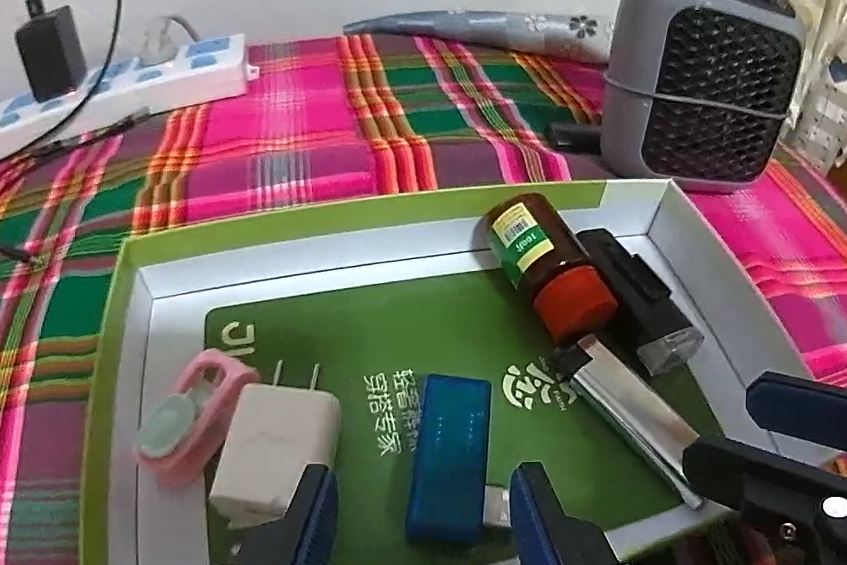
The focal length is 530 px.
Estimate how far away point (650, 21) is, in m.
0.198
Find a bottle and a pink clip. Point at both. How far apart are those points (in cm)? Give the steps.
Bottle: pixel (546, 265), depth ≈ 18.6 cm
Pink clip: pixel (181, 464), depth ≈ 14.6 cm
Offset in the image plane ≈ 13.6 cm
Depth offset = 18.6 - 14.6 = 4.0 cm
Distance = sqrt(offset in the image plane^2 + depth offset^2) = sqrt(13.6^2 + 4.0^2) = 14.2 cm
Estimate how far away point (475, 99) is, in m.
0.327
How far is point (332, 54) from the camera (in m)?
0.375
